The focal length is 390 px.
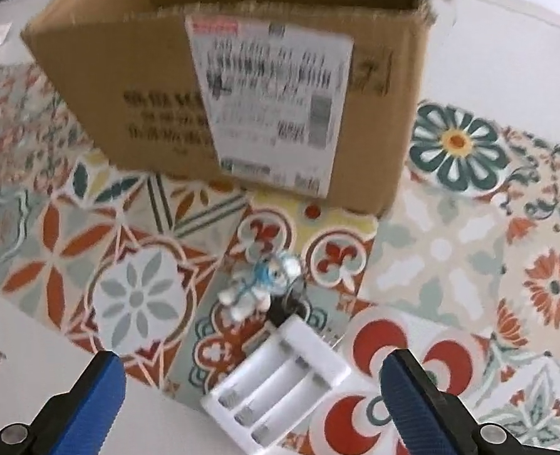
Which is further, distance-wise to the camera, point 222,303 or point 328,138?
point 222,303

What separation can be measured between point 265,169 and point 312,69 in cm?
9.5

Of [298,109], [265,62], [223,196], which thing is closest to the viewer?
[265,62]

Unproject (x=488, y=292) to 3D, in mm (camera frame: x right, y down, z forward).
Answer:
(138, 40, 225)

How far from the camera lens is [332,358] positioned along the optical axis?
7.89 inches

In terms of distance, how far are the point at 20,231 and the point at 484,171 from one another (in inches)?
15.71

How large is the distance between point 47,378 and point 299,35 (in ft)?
0.881

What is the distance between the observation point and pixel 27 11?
602 mm

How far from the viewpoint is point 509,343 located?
0.207 metres

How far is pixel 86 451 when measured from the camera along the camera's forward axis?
3.03 inches

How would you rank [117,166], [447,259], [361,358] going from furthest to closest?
[117,166] > [447,259] > [361,358]

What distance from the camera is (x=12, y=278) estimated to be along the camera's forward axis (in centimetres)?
27.1

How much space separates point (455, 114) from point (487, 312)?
6.86 inches

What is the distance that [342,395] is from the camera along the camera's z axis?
20.6 cm

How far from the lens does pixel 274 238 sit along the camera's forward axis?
261mm

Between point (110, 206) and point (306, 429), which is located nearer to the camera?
point (306, 429)

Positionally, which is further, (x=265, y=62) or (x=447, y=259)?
(x=447, y=259)

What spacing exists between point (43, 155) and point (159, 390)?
0.274 metres

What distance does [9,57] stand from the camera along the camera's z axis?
49.4 centimetres

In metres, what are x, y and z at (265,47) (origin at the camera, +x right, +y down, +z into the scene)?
(-0.005, -0.080, 0.159)

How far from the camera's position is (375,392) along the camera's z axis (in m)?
0.205

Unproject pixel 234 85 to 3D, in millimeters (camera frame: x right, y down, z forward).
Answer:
(-22, -72, 186)

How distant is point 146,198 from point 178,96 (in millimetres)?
113
